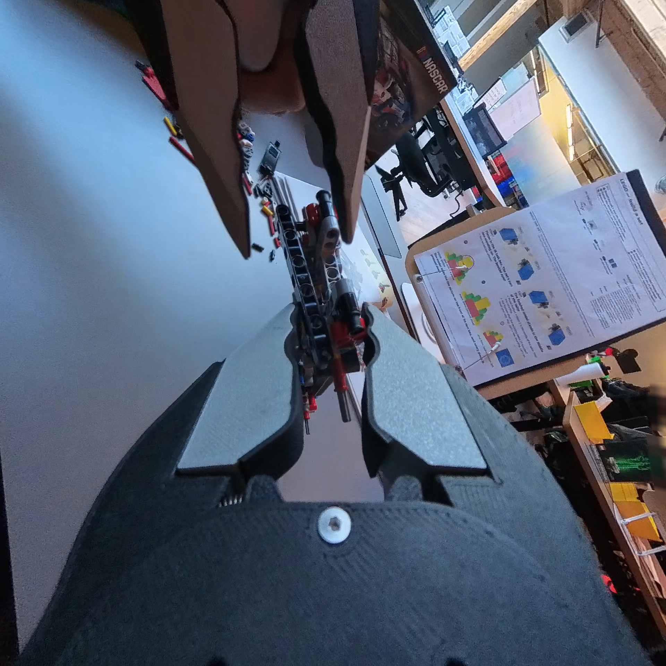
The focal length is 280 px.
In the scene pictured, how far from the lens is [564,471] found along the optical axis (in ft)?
5.032

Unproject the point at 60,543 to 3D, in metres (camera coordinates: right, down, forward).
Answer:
(-0.171, 0.132, 0.176)

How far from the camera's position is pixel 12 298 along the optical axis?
0.200 metres

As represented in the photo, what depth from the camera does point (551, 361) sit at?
513mm

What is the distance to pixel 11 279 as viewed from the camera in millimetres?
204

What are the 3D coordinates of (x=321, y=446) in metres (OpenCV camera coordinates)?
(-0.015, 0.138, 0.339)

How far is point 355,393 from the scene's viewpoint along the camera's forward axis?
0.413m

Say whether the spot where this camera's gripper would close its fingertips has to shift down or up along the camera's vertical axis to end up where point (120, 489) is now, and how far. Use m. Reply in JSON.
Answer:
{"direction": "down", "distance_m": 0.047}

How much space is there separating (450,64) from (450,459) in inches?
32.13

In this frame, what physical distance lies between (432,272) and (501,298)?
13.6 cm

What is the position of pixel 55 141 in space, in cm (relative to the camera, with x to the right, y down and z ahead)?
(-25.5, -17.6, 25.6)

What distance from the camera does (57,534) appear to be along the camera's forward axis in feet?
0.578

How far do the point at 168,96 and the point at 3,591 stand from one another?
27.0 cm

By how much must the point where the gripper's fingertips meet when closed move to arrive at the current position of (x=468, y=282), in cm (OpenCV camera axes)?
(26.5, -8.6, 39.5)

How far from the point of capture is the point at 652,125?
4.688 meters

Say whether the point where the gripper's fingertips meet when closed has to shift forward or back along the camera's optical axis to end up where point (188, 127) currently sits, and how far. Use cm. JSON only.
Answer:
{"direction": "back", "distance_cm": 3.8}

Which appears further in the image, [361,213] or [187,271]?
[361,213]

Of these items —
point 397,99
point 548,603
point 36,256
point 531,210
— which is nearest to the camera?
point 548,603

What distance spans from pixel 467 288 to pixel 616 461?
170.7 centimetres

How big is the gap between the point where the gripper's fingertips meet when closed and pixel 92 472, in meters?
0.208

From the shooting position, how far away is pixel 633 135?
4.817m

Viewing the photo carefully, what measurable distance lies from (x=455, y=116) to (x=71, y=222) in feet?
7.337

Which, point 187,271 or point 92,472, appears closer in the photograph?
point 92,472

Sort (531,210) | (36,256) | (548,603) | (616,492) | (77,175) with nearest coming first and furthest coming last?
(548,603) → (36,256) → (77,175) → (531,210) → (616,492)

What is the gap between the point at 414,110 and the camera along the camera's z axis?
25.28 inches

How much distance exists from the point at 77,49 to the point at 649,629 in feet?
8.664
